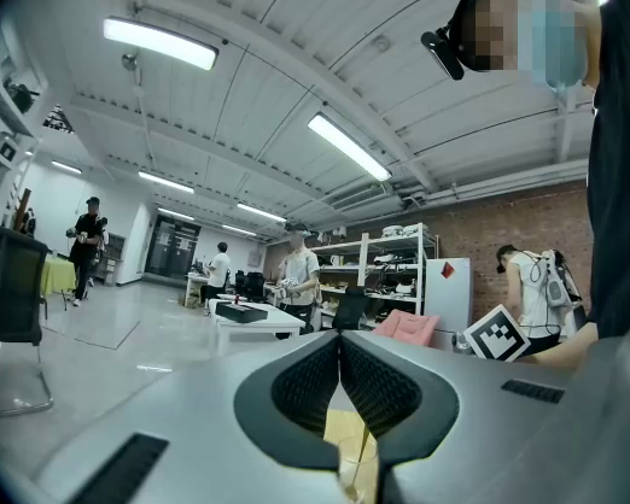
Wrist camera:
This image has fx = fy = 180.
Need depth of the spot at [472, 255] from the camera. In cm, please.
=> 216.6
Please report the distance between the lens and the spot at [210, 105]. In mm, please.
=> 1891
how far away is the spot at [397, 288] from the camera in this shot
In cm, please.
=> 250.4
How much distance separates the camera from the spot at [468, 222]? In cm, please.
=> 228.9
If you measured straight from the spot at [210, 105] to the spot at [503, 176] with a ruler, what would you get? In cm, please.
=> 417.1
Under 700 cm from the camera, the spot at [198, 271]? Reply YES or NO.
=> YES.
